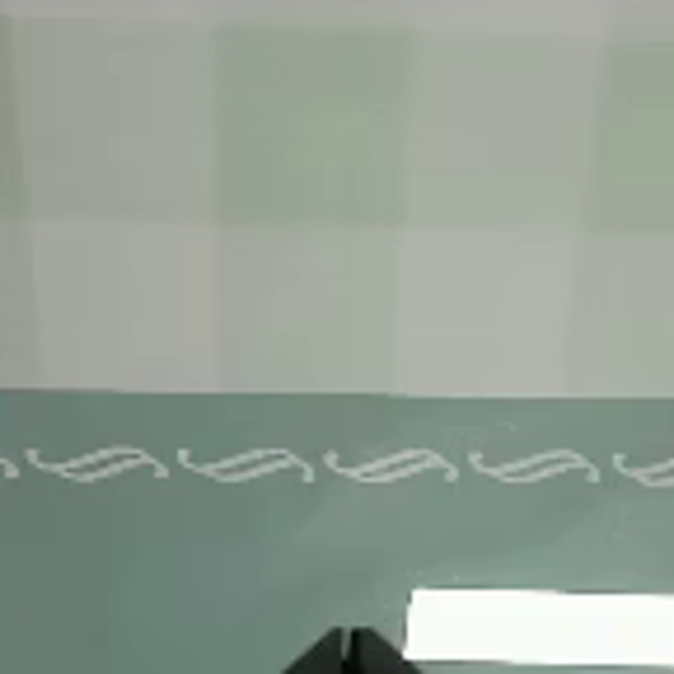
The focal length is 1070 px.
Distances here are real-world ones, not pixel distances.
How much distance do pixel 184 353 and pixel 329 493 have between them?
5.4 centimetres

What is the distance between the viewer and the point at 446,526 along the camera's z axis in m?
0.284

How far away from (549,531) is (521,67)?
0.121 metres

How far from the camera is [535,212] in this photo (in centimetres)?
25.4

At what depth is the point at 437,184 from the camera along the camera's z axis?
249 millimetres

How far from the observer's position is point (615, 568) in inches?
11.52

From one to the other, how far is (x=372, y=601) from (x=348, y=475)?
41mm

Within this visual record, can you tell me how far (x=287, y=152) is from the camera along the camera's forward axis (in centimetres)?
24.4

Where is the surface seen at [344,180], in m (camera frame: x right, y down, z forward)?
(0.002, -0.035, 0.248)

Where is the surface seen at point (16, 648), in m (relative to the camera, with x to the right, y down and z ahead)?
(-0.089, 0.086, 0.290)

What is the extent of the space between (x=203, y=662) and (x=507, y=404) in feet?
0.370

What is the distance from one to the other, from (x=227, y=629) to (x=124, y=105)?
0.142 meters

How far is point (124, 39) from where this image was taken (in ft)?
0.764

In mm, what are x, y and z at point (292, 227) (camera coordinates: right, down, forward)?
(-10, -25, 251)

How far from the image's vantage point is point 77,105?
237mm

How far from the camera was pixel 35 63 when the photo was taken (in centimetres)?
23.3

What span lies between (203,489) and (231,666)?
5.9 centimetres

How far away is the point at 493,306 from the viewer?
26.2 cm
